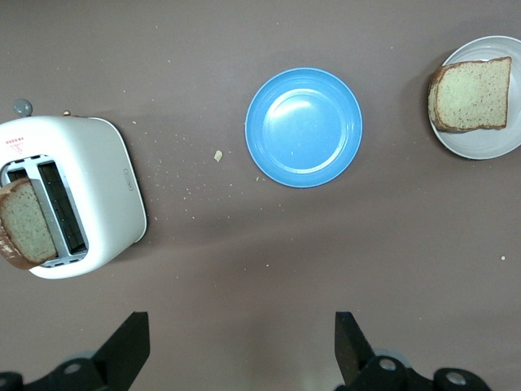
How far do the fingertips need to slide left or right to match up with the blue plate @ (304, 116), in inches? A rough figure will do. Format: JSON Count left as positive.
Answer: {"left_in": -3}
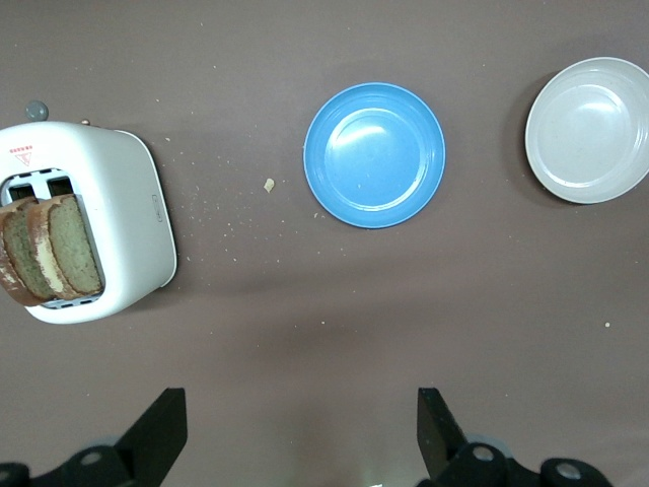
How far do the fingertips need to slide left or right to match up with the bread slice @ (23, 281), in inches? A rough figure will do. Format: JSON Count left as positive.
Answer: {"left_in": 11}
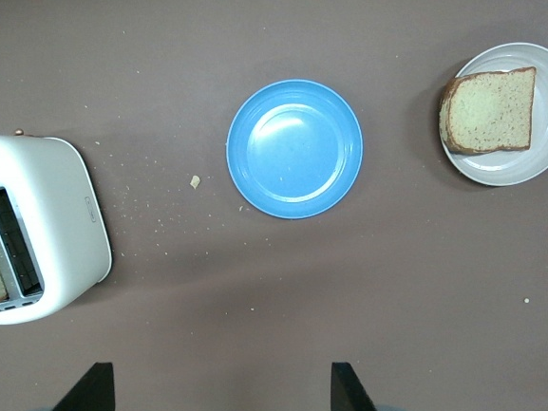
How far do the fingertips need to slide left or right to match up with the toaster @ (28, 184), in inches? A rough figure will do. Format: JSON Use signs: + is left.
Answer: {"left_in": 9}
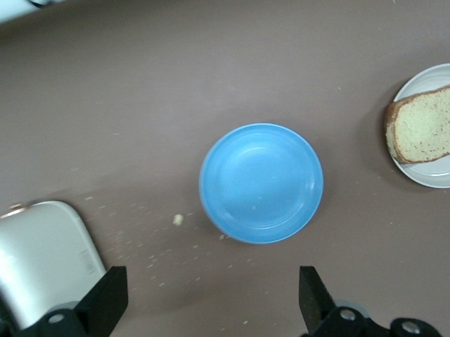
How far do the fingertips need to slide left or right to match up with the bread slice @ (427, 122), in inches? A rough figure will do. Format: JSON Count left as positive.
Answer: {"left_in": -12}
